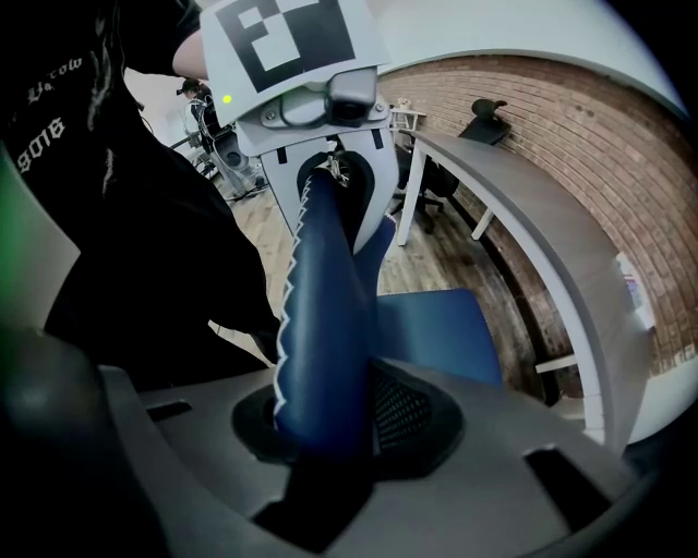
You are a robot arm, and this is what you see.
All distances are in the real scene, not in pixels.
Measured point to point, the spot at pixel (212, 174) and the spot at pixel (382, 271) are 344.1 cm apart.
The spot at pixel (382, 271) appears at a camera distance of 103.3 cm.
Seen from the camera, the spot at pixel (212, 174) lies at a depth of 213.7 cm.
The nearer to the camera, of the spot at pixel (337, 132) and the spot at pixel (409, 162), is the spot at pixel (337, 132).
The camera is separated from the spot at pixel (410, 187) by 79.2 cm.
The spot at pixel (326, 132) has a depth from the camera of 9.0 cm.
